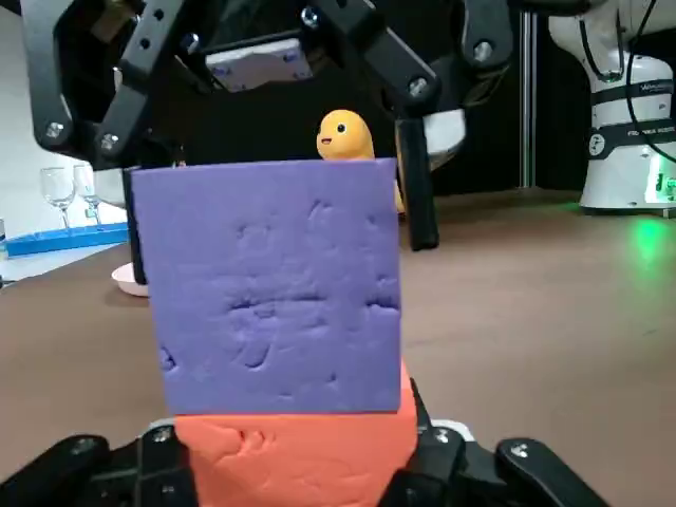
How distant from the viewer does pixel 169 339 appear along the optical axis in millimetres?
96

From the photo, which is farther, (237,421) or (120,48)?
(120,48)

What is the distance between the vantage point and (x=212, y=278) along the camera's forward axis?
9.2 centimetres

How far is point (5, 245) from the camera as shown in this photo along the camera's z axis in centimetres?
90.3

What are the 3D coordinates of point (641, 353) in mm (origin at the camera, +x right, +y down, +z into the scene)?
(178, 55, 239)

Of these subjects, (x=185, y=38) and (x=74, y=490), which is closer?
(x=74, y=490)

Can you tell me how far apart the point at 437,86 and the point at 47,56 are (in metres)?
0.143

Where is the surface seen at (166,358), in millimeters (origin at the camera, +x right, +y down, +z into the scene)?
(-41, 23, 96)

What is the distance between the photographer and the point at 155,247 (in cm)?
9.1

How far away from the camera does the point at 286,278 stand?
0.092 meters

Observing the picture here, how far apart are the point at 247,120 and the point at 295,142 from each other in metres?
0.162

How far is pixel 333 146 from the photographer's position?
2.720 feet

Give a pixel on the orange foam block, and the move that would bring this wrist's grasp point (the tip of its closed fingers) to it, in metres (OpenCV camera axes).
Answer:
[296,459], offset (-0.003, -0.001, -0.055)

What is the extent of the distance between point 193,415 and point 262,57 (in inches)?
4.94

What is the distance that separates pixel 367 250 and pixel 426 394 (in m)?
0.151

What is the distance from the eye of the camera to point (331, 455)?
0.332 feet

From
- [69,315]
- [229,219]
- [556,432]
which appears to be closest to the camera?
[229,219]

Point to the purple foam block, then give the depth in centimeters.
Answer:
(269, 285), 9.3 centimeters

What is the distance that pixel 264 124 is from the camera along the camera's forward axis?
4.233ft
